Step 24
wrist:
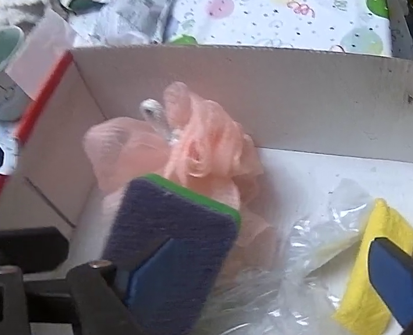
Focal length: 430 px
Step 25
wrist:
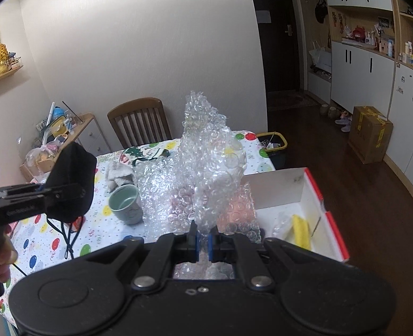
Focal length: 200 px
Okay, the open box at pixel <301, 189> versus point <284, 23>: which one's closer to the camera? open box at pixel <301, 189>
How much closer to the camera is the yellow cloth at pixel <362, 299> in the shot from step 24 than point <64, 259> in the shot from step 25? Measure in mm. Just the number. 170
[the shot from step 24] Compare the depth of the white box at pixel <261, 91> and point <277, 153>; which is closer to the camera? white box at pixel <261, 91>
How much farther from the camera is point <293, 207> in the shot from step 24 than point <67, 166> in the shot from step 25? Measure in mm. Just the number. 114
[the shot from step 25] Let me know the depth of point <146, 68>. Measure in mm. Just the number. 1170
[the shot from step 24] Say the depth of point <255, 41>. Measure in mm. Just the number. 435
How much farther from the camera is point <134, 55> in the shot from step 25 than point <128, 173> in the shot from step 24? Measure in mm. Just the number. 805
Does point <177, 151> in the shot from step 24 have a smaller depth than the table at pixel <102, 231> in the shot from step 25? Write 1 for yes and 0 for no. 1
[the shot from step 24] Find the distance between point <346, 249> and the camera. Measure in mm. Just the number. 290
